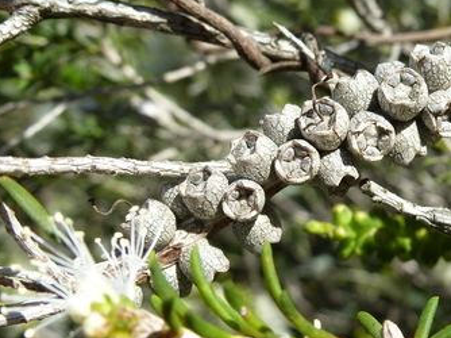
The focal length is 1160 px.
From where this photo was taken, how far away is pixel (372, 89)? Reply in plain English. 14.4 centimeters or so.
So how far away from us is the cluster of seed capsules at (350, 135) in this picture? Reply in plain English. I'd say 14.1 centimeters.
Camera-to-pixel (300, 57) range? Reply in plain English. Looks like 16.3 centimeters.
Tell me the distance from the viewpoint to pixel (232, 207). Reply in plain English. Maybe 13.6 centimeters.
